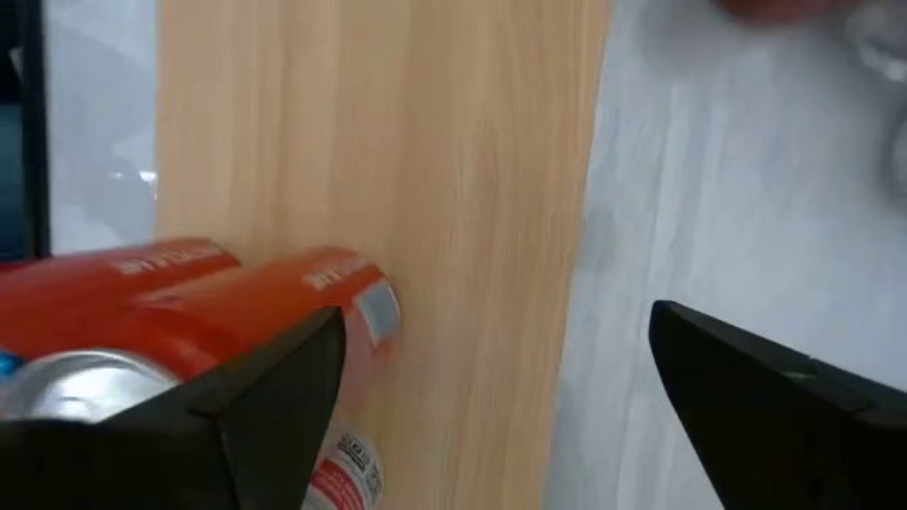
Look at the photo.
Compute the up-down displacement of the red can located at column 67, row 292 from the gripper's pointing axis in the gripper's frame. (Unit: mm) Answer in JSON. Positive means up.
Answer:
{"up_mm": 5}
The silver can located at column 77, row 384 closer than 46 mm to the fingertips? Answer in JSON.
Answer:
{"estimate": false}
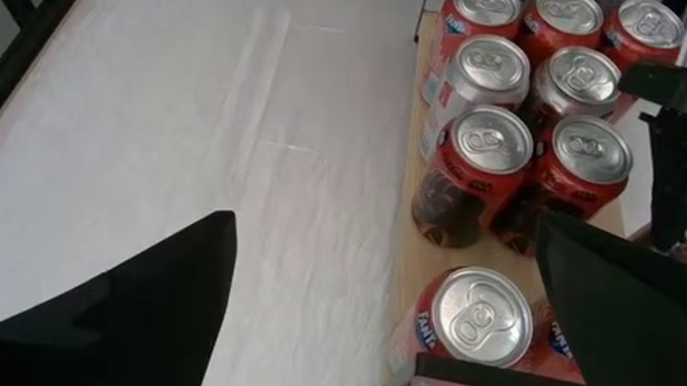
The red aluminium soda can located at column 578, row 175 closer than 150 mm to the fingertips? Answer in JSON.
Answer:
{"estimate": false}
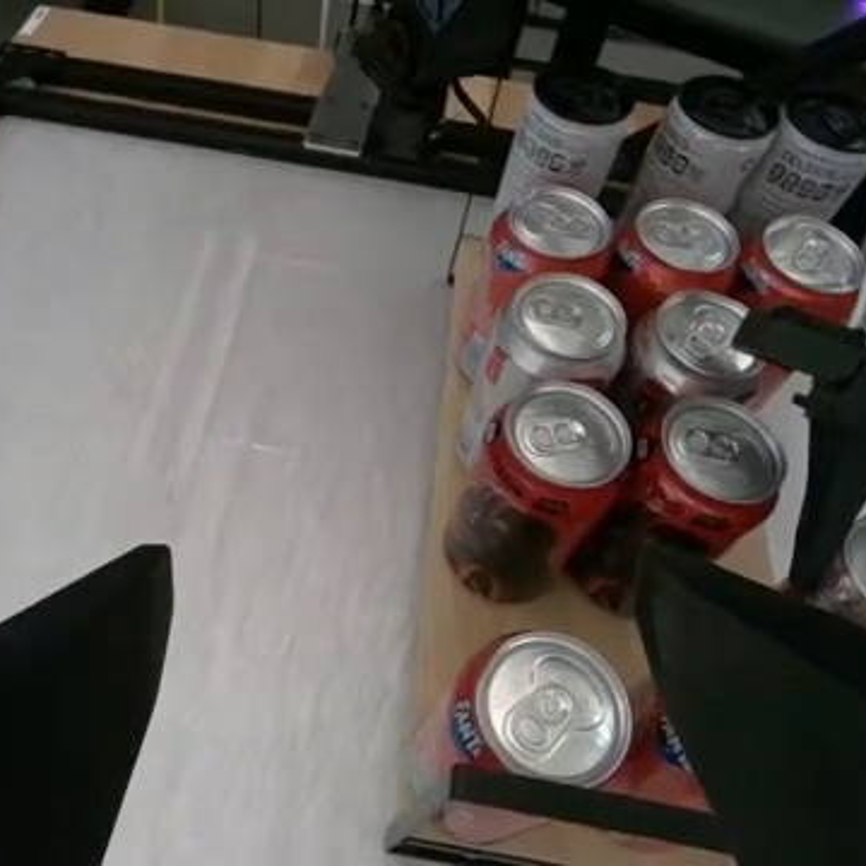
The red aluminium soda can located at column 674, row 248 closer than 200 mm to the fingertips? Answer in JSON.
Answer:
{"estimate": false}
